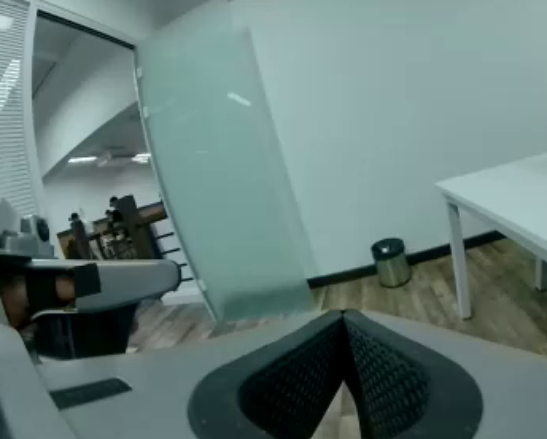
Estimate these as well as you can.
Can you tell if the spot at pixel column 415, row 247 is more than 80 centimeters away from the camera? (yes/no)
Yes
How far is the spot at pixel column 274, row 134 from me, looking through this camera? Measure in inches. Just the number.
69
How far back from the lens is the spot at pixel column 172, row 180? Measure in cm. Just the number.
181
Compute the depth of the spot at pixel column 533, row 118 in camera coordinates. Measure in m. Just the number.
1.01
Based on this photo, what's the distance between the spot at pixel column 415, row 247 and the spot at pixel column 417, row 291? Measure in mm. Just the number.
410
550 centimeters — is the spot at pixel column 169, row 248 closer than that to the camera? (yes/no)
Yes
